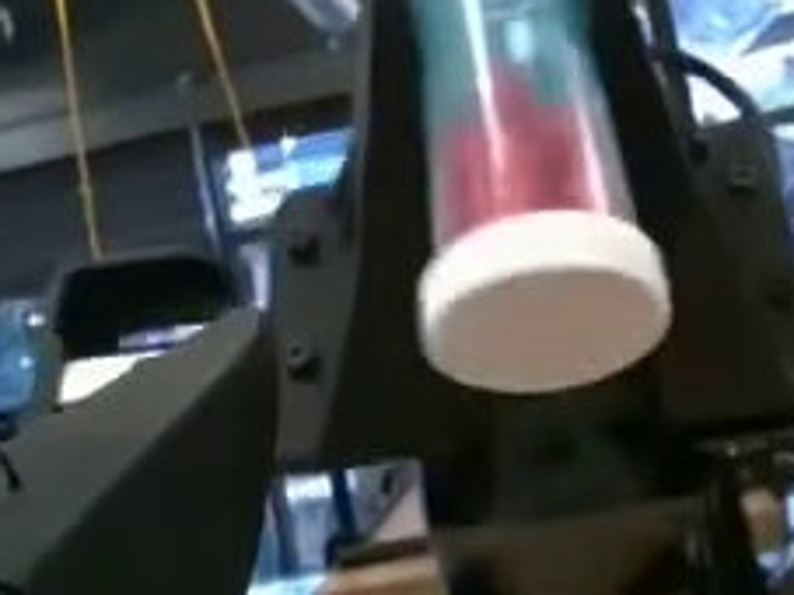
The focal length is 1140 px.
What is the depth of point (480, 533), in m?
0.200
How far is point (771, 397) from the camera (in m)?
0.179
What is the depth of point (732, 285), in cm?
17.1
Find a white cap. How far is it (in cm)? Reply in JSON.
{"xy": [543, 295], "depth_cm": 11.8}
